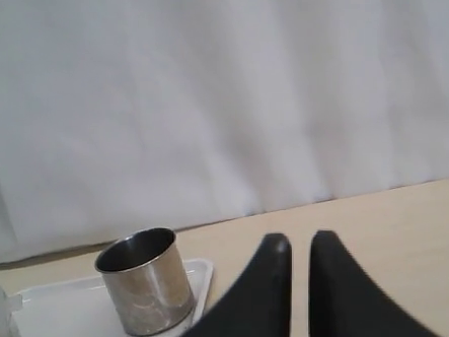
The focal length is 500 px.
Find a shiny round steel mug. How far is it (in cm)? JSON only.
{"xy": [140, 268], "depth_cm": 48.9}
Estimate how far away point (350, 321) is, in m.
0.076
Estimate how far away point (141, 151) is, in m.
0.688
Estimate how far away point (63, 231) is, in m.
0.718
